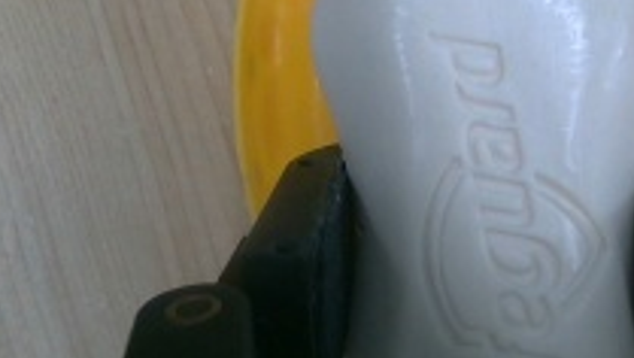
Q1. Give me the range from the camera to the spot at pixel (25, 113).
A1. 19 centimetres.

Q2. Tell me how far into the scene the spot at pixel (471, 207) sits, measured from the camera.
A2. 7 centimetres.

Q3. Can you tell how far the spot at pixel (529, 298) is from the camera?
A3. 7 centimetres.

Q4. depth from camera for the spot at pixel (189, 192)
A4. 18 centimetres.

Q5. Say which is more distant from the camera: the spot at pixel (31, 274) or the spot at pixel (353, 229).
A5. The spot at pixel (31, 274).

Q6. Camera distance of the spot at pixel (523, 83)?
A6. 6 centimetres.

